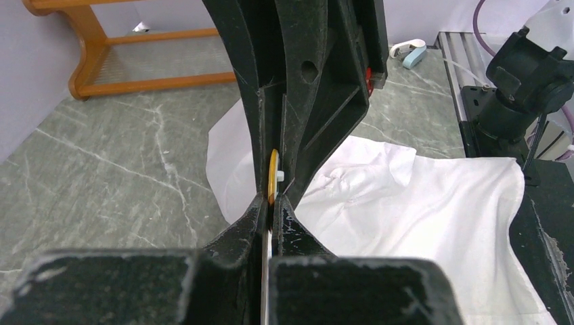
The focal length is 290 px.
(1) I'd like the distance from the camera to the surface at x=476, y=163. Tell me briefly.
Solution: The range from the camera to the surface at x=476, y=163 is 39.6 cm.
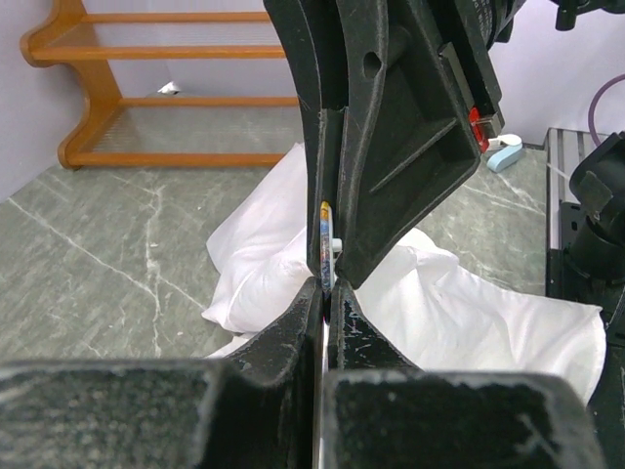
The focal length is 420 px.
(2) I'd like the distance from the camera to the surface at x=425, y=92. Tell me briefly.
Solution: The range from the camera to the surface at x=425, y=92 is 16.6 cm.
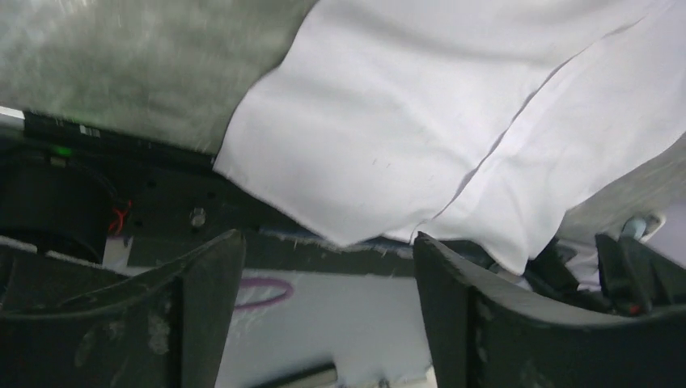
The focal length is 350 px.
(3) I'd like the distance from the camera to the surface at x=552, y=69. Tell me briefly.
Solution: The range from the camera to the surface at x=552, y=69 is 27.6 cm.
